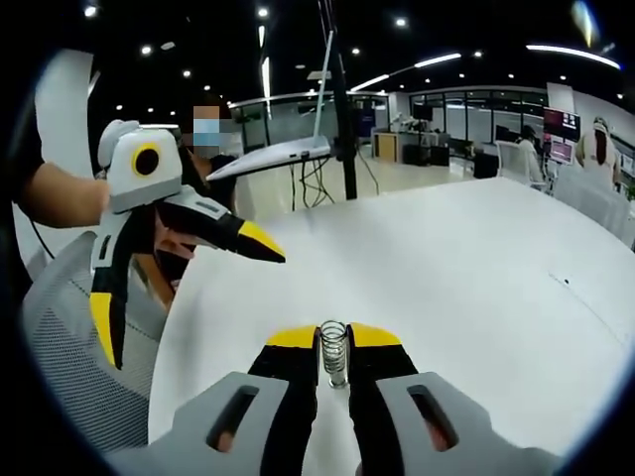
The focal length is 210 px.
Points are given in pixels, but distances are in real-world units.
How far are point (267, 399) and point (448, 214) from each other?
19.24 inches

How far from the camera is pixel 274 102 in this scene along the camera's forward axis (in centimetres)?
470.3

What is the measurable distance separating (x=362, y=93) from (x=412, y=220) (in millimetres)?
6105

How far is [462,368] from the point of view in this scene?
0.135 m

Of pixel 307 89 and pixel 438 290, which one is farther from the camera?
pixel 307 89

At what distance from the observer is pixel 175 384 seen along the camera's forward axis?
0.135 m

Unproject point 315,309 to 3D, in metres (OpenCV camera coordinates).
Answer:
(-0.012, 0.088, 0.235)

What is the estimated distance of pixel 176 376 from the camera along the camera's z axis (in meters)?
0.144

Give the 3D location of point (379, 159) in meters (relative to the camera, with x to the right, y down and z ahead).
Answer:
(1.404, -1.962, 5.119)

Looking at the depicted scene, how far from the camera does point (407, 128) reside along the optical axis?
15.144 feet

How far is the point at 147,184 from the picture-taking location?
0.412 ft

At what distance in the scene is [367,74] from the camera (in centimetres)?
439.3

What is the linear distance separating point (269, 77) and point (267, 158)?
5.407m

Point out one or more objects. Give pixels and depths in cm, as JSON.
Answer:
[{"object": "spring", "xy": [333, 358], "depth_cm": 12.3}]

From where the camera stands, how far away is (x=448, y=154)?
14.083 feet

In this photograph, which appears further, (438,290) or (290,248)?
(290,248)

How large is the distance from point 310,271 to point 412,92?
6765 millimetres

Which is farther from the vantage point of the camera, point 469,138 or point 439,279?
point 469,138
